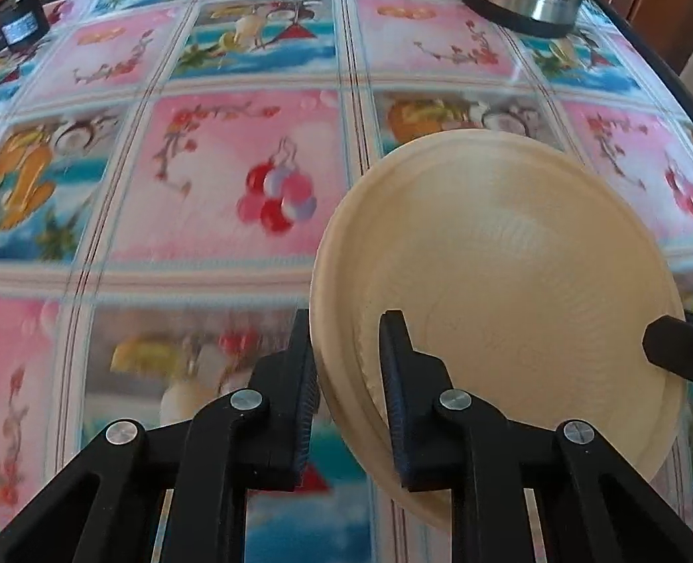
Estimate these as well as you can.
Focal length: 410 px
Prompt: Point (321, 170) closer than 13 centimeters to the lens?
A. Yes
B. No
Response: B

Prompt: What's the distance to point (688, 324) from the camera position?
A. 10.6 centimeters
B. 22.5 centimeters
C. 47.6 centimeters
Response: A

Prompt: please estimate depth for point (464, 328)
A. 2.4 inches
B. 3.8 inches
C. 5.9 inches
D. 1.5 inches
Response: C

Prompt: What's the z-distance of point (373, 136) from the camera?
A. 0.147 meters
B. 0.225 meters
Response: B

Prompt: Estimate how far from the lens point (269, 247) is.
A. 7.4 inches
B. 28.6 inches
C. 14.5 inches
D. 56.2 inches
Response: A

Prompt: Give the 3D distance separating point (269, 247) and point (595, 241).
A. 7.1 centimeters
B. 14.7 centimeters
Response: B

